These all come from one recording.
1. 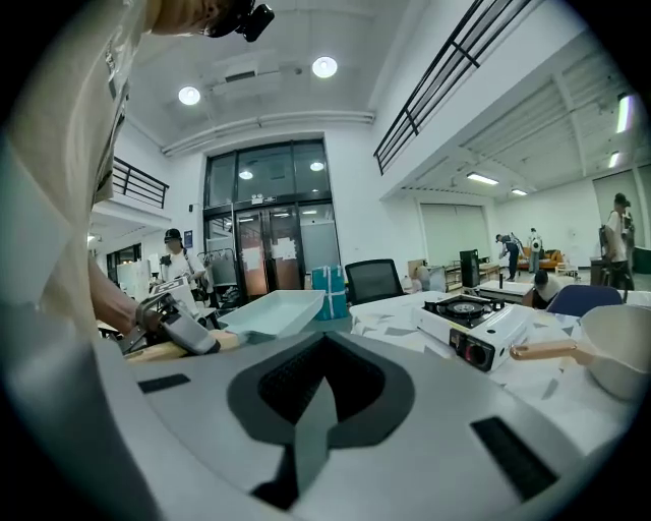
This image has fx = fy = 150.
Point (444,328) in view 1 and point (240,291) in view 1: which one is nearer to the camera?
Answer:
It looks like point (444,328) in view 1 is nearer.
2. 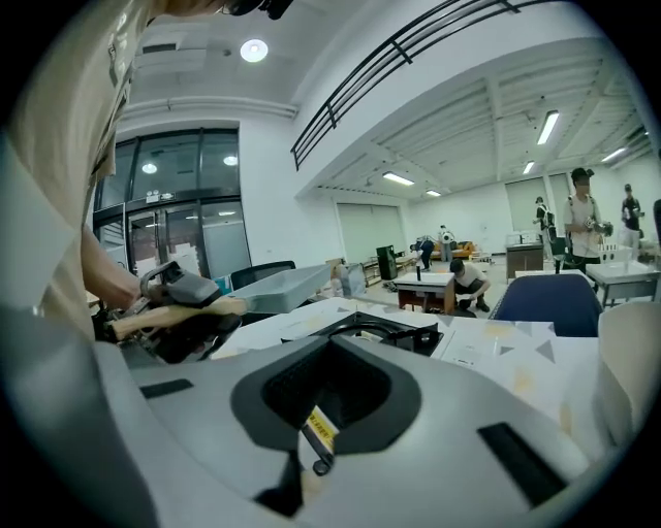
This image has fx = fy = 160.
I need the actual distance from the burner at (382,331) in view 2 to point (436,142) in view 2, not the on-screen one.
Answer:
approx 335 centimeters
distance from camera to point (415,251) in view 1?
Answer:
Around 361 centimeters.
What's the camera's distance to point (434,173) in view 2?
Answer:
The camera is 331 centimeters from point (434,173) in view 2.
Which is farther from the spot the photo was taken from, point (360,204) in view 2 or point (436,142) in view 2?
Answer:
My answer is point (360,204) in view 2.
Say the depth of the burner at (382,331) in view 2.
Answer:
That's 26 centimeters.
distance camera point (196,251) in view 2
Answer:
Close to 250 centimeters.
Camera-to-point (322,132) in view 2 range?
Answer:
Maybe 243 centimeters.
